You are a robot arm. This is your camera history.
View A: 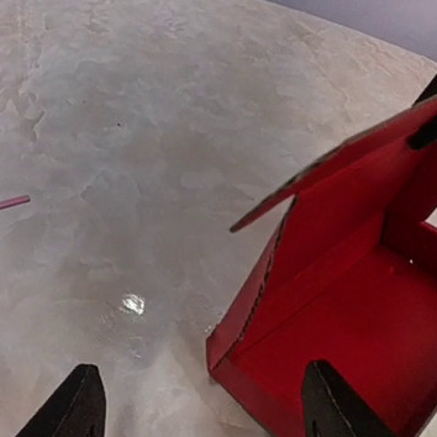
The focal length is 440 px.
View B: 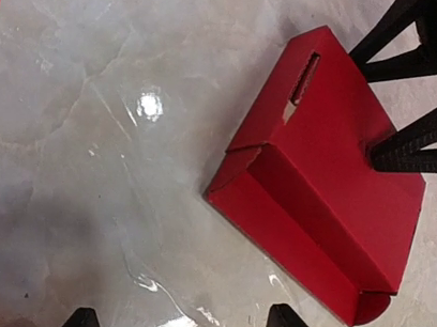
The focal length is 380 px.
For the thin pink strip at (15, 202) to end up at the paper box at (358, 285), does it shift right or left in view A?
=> right
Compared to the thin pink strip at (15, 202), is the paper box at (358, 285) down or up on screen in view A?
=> down
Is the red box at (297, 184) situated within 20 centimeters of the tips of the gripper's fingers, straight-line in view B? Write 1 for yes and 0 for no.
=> 1
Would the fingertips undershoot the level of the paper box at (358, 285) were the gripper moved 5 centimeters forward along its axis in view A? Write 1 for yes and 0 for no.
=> 1
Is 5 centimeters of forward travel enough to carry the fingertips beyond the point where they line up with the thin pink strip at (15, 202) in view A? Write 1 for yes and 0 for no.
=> 0
